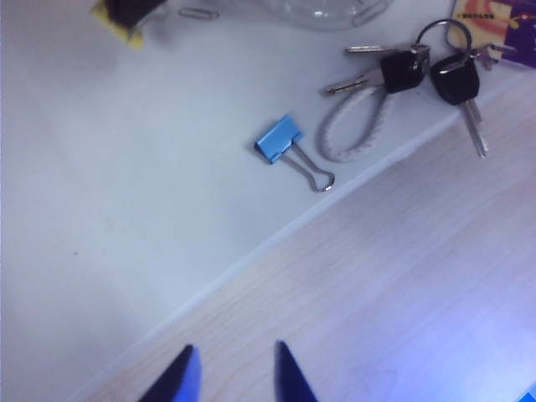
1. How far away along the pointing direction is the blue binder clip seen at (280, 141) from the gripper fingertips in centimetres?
13.8
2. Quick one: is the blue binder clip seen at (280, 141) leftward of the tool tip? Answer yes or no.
no
